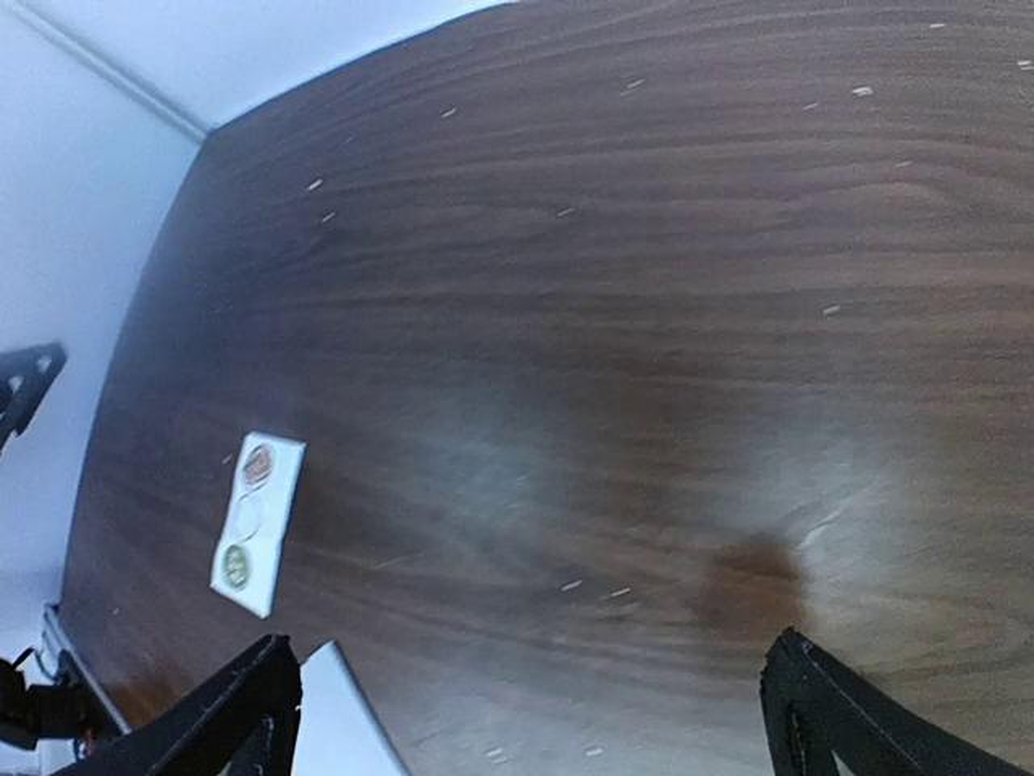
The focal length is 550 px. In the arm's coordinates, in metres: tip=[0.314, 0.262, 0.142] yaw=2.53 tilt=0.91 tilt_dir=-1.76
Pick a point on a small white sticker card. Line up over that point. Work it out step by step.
Small white sticker card: pixel (246, 565)
Spot straight below the gripper: (684, 629)
Offset right in the image ≈ -0.279 m
Offset up in the image ≈ 0.028 m
Image right, in the arm's axes = (cos(yaw), sin(yaw)) = (cos(2.53), sin(2.53)) = (-0.819, 0.574)
Image up, in the arm's axes = (-sin(yaw), cos(yaw)) = (-0.574, -0.819)
Move = offset right × image right + offset up × image up = -0.279 × (-0.819, 0.574) + 0.028 × (-0.574, -0.819) = (0.212, -0.183) m
Goal = tip + move = (0.314, 0.262) + (0.212, -0.183) = (0.526, 0.079) m
Length of the move = √(0.212² + (-0.183)²) = 0.280 m
Already lined up (within 0.02 m)? 0.280 ≥ 0.02, so no
